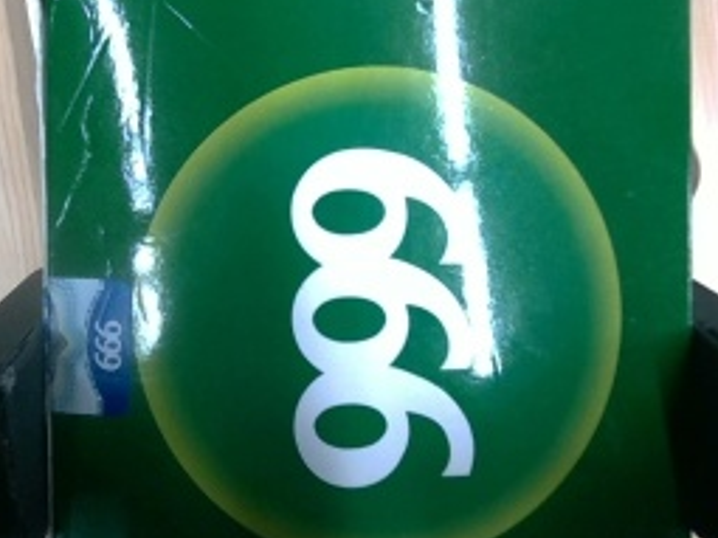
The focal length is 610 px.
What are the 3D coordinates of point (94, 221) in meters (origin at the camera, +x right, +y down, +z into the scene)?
(-0.030, -0.005, 0.067)

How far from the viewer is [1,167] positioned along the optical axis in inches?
10.43

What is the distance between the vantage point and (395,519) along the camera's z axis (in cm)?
7.3

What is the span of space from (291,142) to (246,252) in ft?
0.044

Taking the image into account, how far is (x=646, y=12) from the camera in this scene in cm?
7.2

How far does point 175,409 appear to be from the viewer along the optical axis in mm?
69

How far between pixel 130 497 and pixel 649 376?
0.063 meters

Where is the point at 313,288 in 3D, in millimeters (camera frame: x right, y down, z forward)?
(-5, 2, 70)

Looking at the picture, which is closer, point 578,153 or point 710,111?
point 578,153

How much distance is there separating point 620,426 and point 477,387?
0.019m

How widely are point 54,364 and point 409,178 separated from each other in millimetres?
46

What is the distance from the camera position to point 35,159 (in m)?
0.268

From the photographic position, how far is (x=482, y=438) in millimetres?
74

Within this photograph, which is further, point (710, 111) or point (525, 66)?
point (710, 111)

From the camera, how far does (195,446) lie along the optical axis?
2.75 inches

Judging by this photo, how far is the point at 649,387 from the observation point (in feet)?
0.253

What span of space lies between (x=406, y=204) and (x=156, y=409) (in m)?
0.037

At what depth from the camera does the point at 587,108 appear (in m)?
0.072

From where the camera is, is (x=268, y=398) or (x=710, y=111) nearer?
(x=268, y=398)

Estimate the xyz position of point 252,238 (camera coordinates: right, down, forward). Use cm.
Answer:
(-1.2, -0.4, 6.8)
